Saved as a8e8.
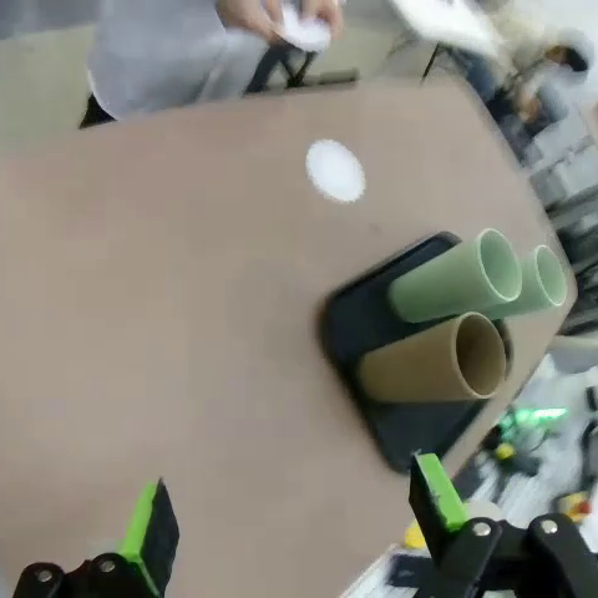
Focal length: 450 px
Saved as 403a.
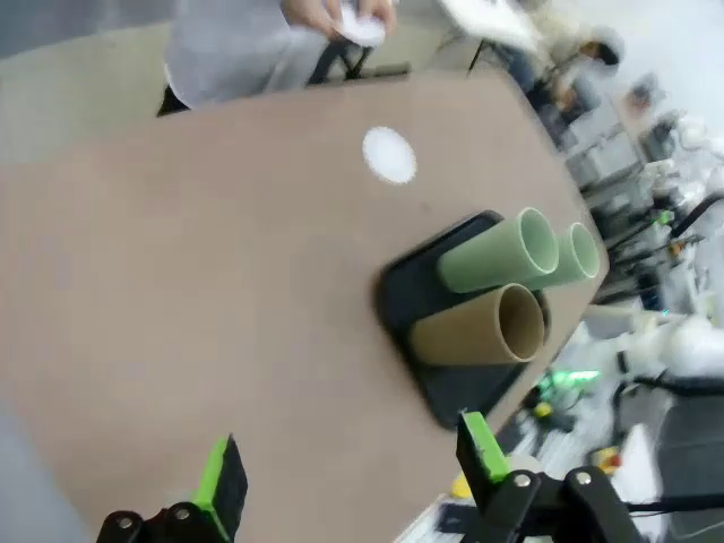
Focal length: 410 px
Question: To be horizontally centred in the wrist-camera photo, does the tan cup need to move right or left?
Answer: left

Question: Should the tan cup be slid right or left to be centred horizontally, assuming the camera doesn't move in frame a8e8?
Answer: left

